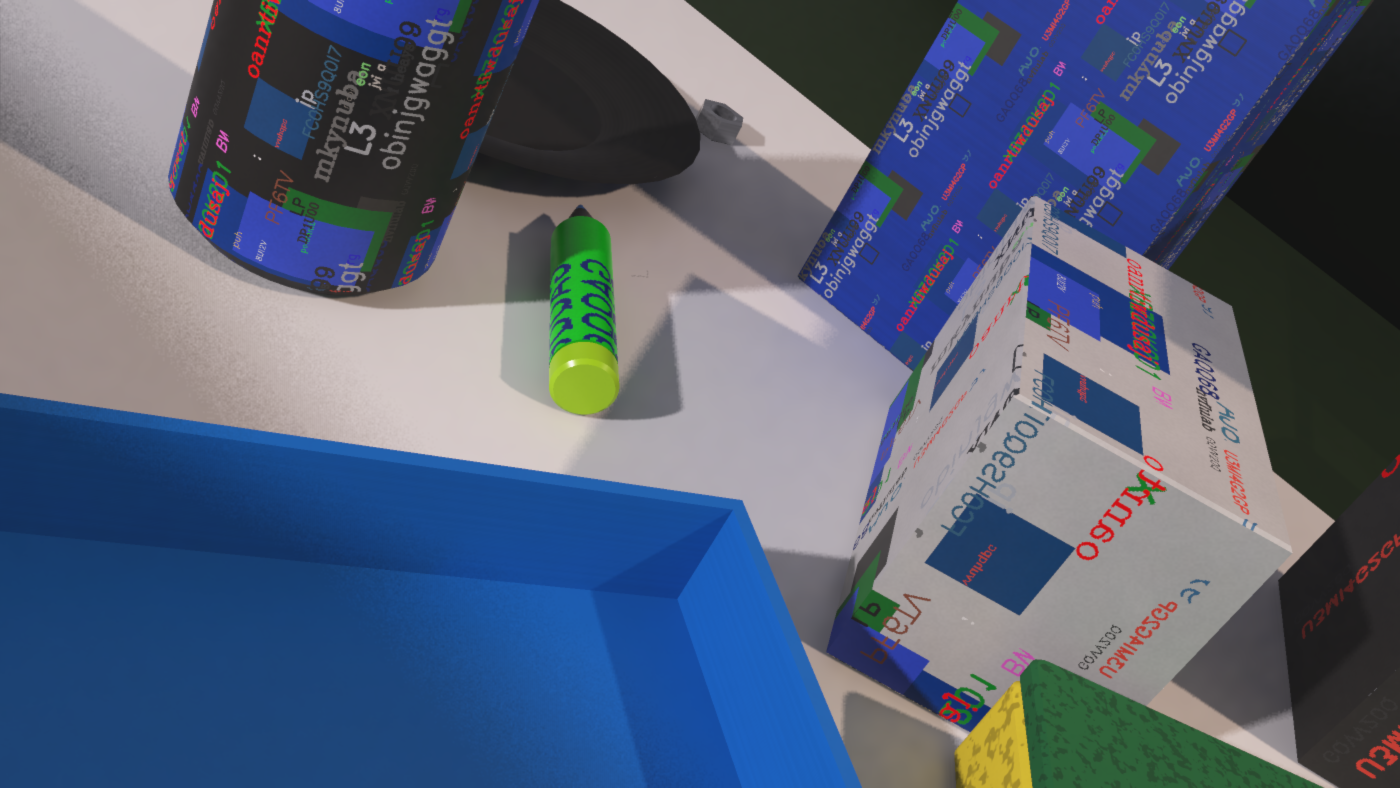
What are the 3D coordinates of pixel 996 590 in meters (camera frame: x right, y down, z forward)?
(0.061, 0.041, 0.276)

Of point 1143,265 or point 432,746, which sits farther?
point 1143,265

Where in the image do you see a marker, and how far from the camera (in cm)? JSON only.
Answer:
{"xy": [582, 316], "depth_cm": 32.8}

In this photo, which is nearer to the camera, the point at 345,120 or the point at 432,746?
the point at 432,746

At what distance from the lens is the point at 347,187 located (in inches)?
11.51

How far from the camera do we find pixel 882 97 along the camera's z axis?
10.319 ft

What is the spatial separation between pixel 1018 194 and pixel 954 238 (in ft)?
0.08

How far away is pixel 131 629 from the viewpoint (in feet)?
0.72

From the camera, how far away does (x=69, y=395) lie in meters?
0.26

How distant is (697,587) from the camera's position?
0.28m

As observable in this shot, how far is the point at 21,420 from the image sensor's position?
0.21 metres

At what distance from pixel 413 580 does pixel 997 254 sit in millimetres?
184

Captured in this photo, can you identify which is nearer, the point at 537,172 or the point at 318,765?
the point at 318,765

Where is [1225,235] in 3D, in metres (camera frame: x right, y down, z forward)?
(1.389, -0.419, 3.527)

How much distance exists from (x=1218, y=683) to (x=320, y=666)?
0.24 metres

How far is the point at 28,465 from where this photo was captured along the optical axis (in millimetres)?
214

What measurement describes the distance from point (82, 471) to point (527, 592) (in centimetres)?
8.6

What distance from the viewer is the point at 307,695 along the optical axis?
0.732 ft
